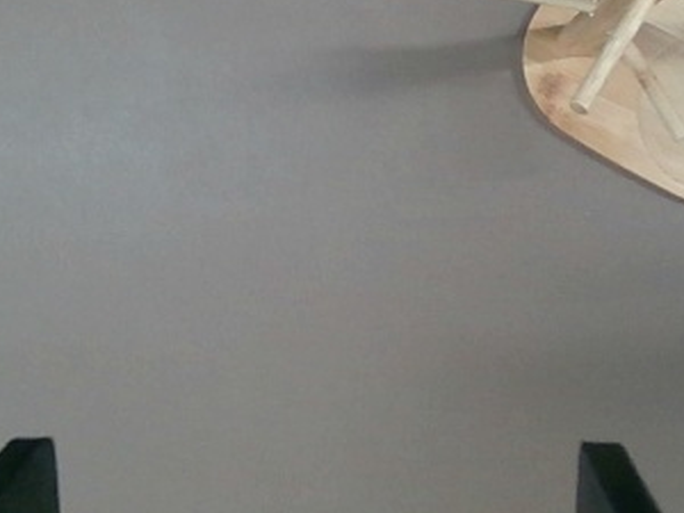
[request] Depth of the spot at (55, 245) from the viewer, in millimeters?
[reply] About 670 mm from the camera.
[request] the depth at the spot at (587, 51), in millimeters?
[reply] That's 604 mm.
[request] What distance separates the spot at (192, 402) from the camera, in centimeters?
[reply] I'd say 67.3 cm.
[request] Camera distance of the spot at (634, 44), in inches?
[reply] Somewhere near 24.5 in.
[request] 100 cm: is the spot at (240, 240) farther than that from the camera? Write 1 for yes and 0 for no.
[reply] 0
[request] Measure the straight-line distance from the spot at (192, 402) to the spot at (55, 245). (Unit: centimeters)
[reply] 15.5 cm
